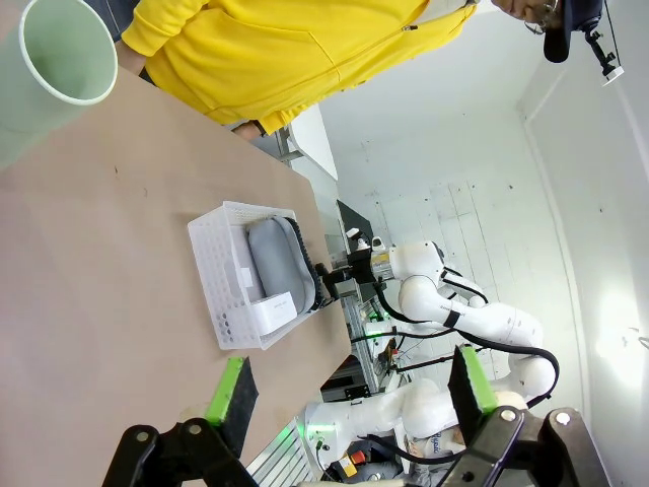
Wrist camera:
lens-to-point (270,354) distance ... 66 centimeters
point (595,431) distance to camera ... 264 centimeters
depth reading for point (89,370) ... 29 centimeters
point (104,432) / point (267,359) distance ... 37 centimeters
